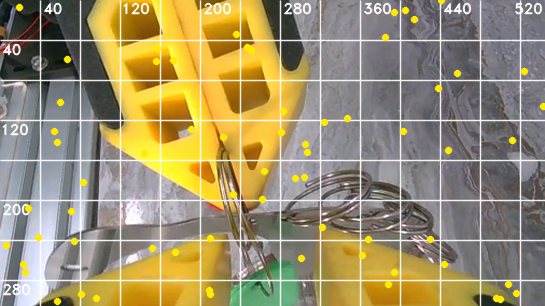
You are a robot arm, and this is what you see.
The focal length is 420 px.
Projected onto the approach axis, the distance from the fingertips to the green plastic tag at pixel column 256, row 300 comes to 8 millimetres.
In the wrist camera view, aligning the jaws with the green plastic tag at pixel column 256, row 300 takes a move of 4 millimetres left and 26 millimetres down.
